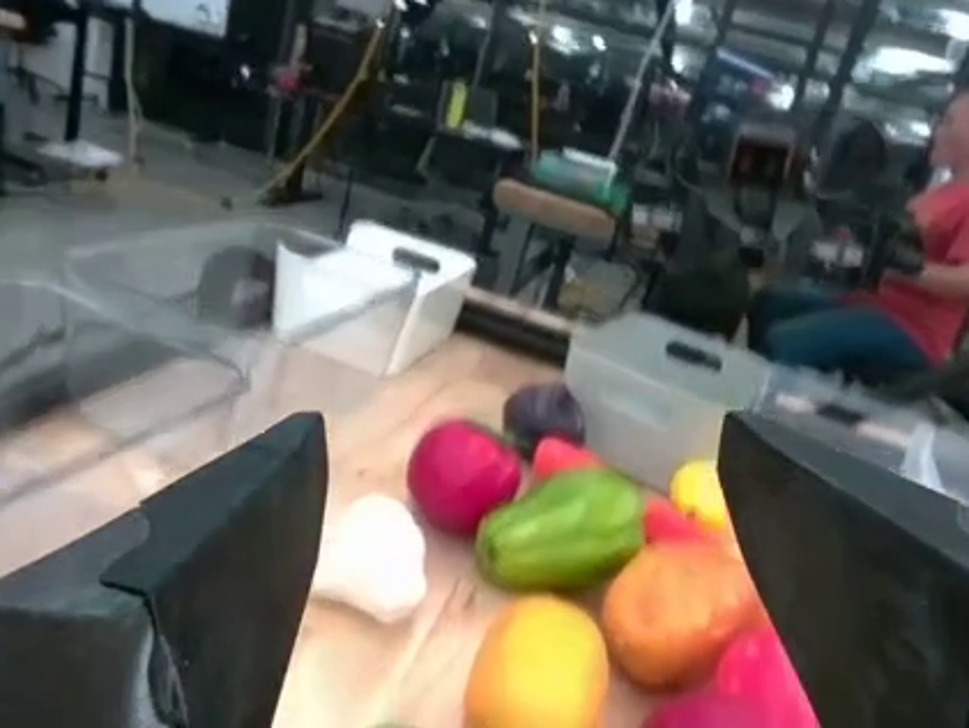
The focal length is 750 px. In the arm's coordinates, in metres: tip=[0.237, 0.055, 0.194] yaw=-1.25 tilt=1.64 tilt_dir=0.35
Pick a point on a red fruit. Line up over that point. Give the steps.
Red fruit: pixel (461, 464)
Spot straight below the gripper: below the picture
Offset right in the picture: about 0.030 m
Offset up in the picture: about 0.289 m
Picture right, in the arm's axes = (cos(yaw), sin(yaw)) = (cos(-1.25), sin(-1.25)) = (0.315, -0.949)
Picture up, in the arm's axes = (-sin(yaw), cos(yaw)) = (0.949, 0.315)
Move = offset right * picture right + offset up * picture up = 0.030 * (0.315, -0.949) + 0.289 * (0.949, 0.315) = (0.284, 0.063) m
New position = tip + move = (0.237, 0.055) + (0.284, 0.063) = (0.521, 0.118) m
Length of the move = sqrt(0.284^2 + 0.063^2) = 0.291 m
Lined up to begin with (within 0.02 m)? 0.291 >= 0.02, so no
